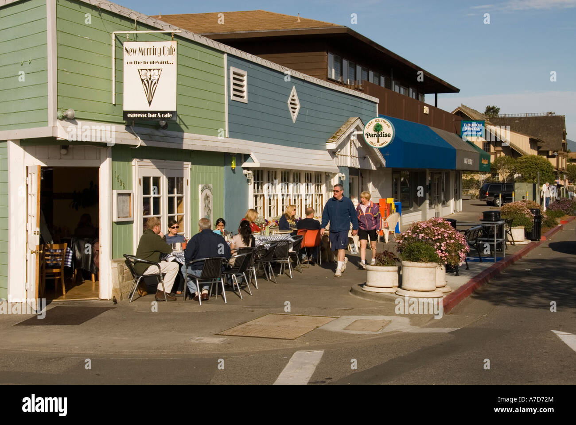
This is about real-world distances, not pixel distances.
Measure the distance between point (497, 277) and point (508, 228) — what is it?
6.81 metres

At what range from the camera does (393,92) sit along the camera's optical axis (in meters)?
26.0

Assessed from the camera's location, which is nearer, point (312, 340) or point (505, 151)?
point (312, 340)

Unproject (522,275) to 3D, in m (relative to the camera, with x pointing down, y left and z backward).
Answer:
(1.42, -5.31, -14.02)

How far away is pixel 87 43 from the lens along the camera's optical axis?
411 inches

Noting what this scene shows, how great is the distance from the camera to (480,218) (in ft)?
58.9

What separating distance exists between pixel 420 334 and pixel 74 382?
448 cm

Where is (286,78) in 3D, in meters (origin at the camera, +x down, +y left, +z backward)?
(-3.75, 0.03, -17.23)

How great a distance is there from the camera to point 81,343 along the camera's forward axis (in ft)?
26.8

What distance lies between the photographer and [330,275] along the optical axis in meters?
13.7

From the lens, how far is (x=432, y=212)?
32.0 metres

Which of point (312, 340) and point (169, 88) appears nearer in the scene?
point (312, 340)

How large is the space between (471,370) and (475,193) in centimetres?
5958

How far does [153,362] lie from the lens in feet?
23.9

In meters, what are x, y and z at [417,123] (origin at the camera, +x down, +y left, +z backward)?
(-4.00, -5.81, -27.83)

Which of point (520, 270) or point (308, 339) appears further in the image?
point (520, 270)

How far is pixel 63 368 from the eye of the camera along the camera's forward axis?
7047mm

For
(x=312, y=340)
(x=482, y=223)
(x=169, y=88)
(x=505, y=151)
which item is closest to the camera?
(x=312, y=340)

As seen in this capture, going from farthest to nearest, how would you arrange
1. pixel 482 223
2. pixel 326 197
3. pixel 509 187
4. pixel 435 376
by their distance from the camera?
pixel 509 187 → pixel 326 197 → pixel 482 223 → pixel 435 376

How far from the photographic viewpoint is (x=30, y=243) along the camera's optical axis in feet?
34.3

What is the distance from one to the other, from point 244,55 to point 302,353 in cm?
937
